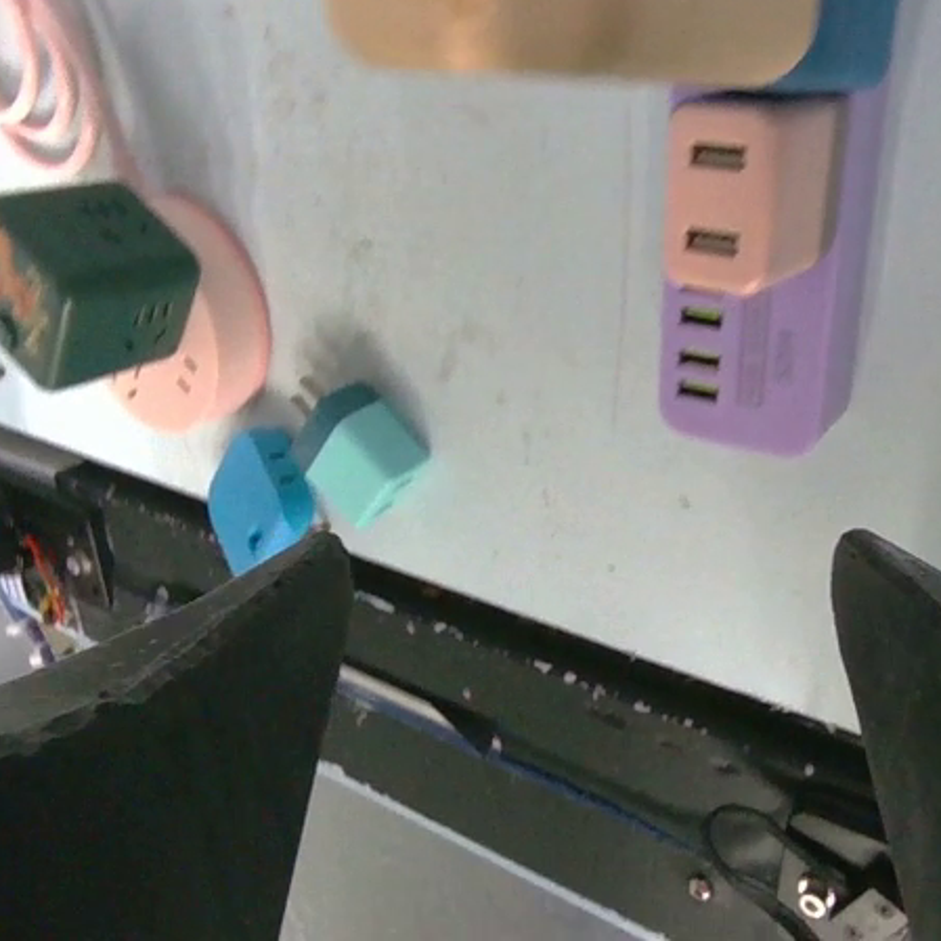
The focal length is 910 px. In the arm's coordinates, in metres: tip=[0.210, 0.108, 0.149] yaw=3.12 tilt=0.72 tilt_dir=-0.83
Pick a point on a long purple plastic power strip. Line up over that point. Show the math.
Long purple plastic power strip: at (784, 338)
Where the gripper would land: (817, 365)
Offset right in the picture ≈ -0.009 m
Offset up in the picture ≈ 0.006 m
Picture right, in the arm's axes = (cos(yaw), sin(yaw)) = (cos(3.12), sin(3.12)) = (-1.000, 0.022)
Picture up, in the arm's axes = (-sin(yaw), cos(yaw)) = (-0.022, -1.000)
Move = offset right × picture right + offset up × picture up = -0.009 × (-1.000, 0.022) + 0.006 × (-0.022, -1.000) = (0.009, -0.006) m
New position = tip + move = (0.210, 0.108) + (0.009, -0.006) = (0.219, 0.102) m
Distance to move = √(0.009² + (-0.006)²) = 0.011 m
Already lined up (within 0.02 m)? 0.011 < 0.02, so yes
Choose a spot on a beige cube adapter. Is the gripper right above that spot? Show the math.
Beige cube adapter: at (638, 7)
Where the gripper would land: (817, 365)
Offset right in the picture ≈ -0.002 m
Offset up in the picture ≈ 0.082 m
Picture right, in the arm's axes = (cos(yaw), sin(yaw)) = (cos(3.12), sin(3.12)) = (-1.000, 0.022)
Picture up, in the arm's axes = (-sin(yaw), cos(yaw)) = (-0.022, -1.000)
Move = offset right × picture right + offset up × picture up = -0.002 × (-1.000, 0.022) + 0.082 × (-0.022, -1.000) = (0.000, -0.082) m
New position = tip + move = (0.210, 0.108) + (0.000, -0.082) = (0.210, 0.026) m
Distance to move = √(0.000² + (-0.082)²) = 0.082 m
Lined up (within 0.02 m)? 0.082 ≥ 0.02, so no
